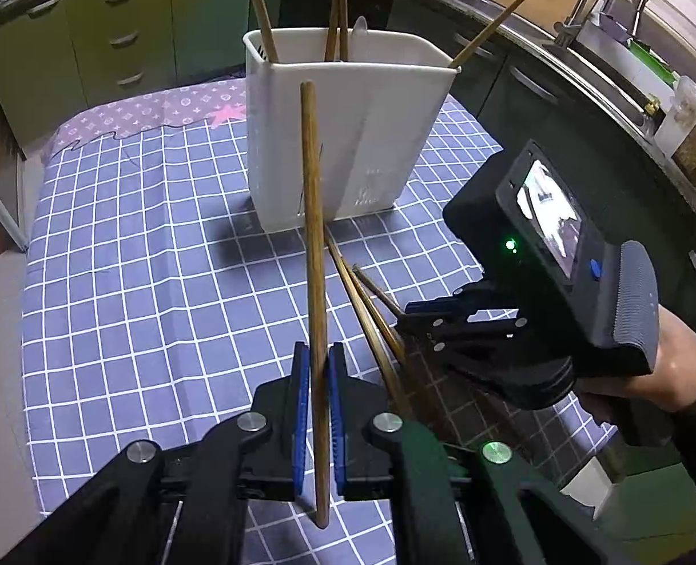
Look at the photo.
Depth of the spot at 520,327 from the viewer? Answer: Looking through the camera, the spot at 520,327 is about 170 millimeters away.
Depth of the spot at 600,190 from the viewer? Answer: Looking through the camera, the spot at 600,190 is about 656 millimeters away.
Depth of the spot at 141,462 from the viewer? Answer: Looking through the camera, the spot at 141,462 is about 60 millimeters away.
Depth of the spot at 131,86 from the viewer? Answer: Looking through the camera, the spot at 131,86 is about 1250 millimeters away.
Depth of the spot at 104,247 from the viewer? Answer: Looking through the camera, the spot at 104,247 is about 252 millimeters away.
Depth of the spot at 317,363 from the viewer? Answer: Looking through the camera, the spot at 317,363 is about 119 millimeters away.
